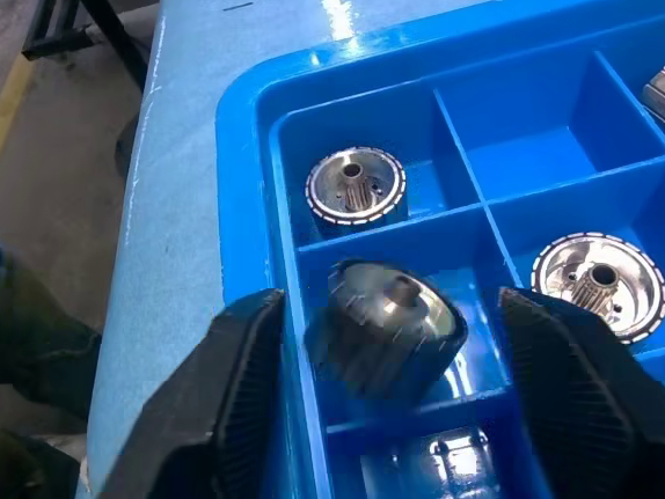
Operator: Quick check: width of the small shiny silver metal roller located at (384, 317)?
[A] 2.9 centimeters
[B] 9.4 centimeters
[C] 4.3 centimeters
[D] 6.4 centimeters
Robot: A
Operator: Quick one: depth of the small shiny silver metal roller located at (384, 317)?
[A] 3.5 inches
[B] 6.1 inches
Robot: A
